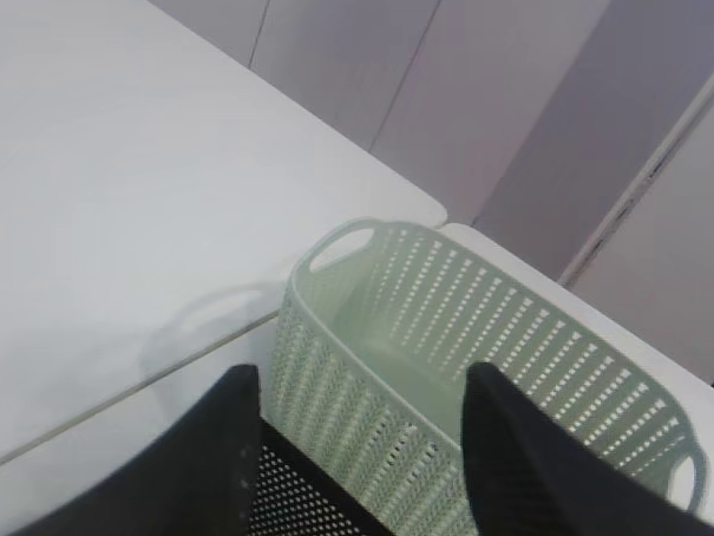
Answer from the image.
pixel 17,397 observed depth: 0.9 ft
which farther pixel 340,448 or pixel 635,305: pixel 635,305
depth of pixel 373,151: 5.8 ft
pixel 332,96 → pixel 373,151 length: 1.1 ft
